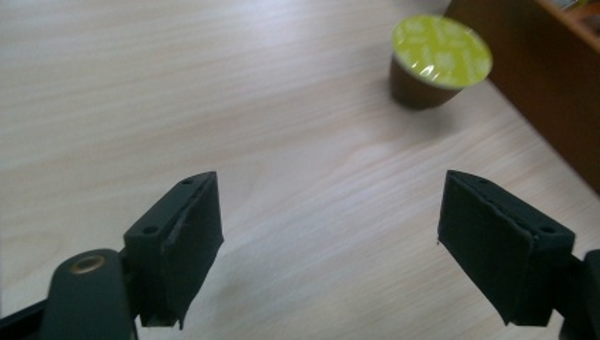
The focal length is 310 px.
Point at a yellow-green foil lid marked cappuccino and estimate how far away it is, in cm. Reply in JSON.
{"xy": [442, 53], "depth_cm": 15.5}
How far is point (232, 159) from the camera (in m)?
0.156
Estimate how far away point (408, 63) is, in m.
0.151
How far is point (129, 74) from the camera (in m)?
0.175
